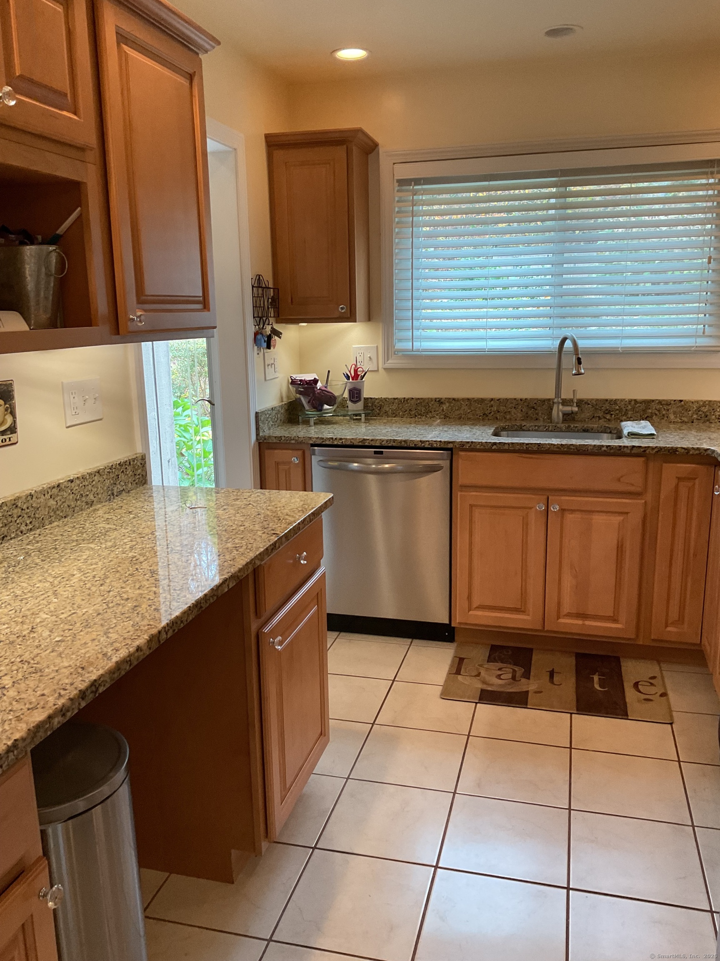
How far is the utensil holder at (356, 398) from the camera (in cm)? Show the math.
Edge pixels: (355, 380), (355, 413)
Physical span ≈ 15.0 cm
Span in the image = 413 − 380 = 33 px
Focal length ≈ 800 px
Distance from the camera = focal length × physical span ÷ span in the image = 800 × 15.0 ÷ 33 = 363.6 cm
